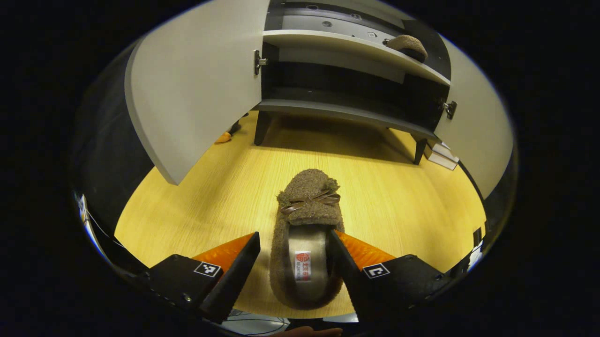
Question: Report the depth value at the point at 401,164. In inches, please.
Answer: 12.9 in

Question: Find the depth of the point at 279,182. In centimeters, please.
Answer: 26.4 cm

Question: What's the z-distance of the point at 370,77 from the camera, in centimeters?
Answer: 37.4 cm

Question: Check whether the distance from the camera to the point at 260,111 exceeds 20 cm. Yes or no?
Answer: yes

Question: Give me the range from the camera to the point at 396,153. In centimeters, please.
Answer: 36.6 cm

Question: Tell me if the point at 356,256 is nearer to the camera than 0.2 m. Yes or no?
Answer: yes

